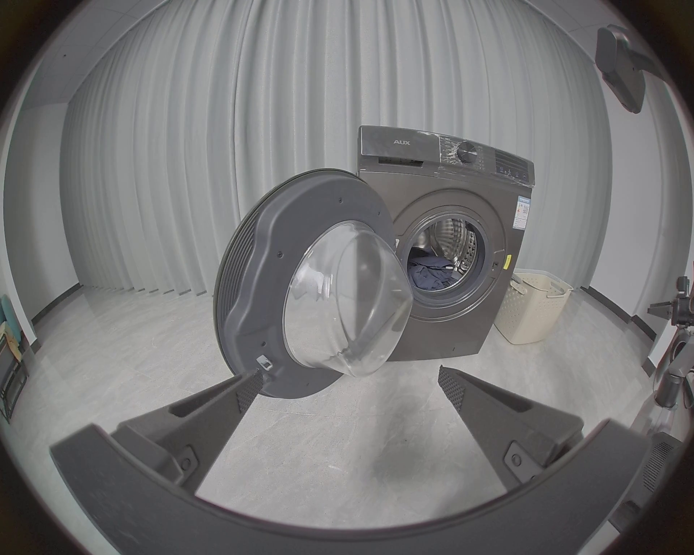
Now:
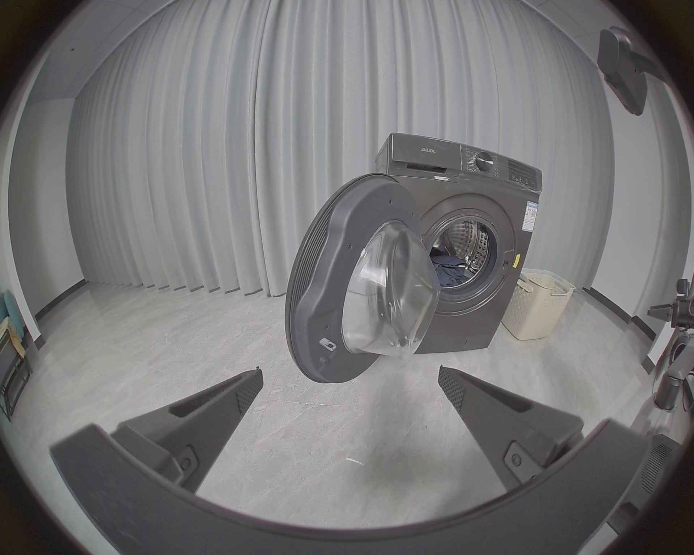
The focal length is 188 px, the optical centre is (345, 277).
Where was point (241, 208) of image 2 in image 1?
[223, 211]
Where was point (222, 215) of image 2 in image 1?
[205, 218]
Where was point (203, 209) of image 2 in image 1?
[187, 212]
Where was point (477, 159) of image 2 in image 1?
[459, 151]
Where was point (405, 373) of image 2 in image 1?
[388, 381]
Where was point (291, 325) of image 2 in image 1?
[221, 341]
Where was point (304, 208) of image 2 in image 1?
hidden
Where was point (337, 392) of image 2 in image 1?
[314, 400]
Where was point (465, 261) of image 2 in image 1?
[454, 262]
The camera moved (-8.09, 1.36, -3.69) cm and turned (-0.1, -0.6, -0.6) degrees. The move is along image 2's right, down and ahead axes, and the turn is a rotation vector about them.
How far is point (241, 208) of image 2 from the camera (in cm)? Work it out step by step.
In image 1: (223, 211)
Lens distortion: too large to triangulate
Estimated depth ≈ 101.1 cm
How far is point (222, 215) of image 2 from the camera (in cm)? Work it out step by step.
In image 1: (205, 218)
Lens distortion: too large to triangulate
Estimated depth ≈ 103.5 cm
